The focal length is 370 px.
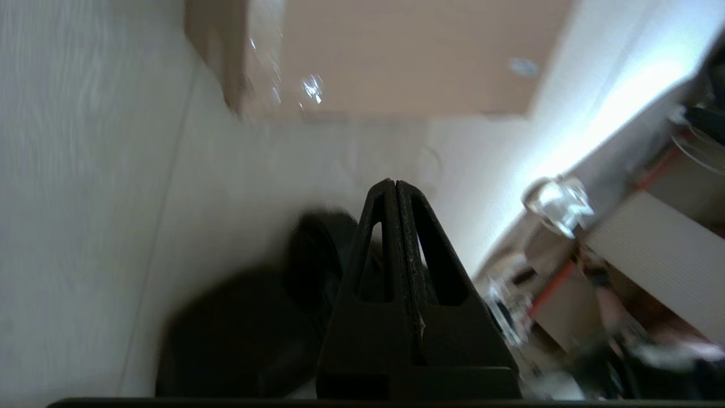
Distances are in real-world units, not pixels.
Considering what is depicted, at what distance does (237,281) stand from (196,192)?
183mm

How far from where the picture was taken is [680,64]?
1.018 metres

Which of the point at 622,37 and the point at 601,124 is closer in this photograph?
the point at 622,37

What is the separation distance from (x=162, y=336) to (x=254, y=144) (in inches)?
13.51

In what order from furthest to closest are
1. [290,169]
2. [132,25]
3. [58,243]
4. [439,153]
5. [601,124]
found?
[601,124], [439,153], [290,169], [58,243], [132,25]

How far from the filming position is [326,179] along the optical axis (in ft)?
1.818

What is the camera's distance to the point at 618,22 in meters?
0.715

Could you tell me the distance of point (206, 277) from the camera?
53.7 cm

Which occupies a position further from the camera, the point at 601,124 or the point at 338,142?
the point at 601,124

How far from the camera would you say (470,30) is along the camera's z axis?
322 mm

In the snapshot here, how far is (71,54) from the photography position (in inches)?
11.89

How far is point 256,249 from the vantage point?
56.0 cm

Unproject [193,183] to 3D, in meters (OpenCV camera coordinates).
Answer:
(-0.200, -0.029, 0.435)

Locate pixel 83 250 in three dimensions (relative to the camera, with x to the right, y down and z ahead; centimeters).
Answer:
(-31.3, 4.6, 40.9)

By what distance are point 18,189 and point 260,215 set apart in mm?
254

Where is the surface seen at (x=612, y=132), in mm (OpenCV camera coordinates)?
(717, -218, 1047)

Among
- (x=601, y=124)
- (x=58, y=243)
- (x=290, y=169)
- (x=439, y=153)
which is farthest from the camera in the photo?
(x=601, y=124)

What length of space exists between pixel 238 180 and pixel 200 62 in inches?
6.00

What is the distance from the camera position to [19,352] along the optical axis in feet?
1.453

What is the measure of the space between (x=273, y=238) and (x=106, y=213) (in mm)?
223

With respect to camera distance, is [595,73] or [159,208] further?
[595,73]

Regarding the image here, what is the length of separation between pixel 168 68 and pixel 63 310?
325 mm

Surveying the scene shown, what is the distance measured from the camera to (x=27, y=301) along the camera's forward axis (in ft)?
1.345
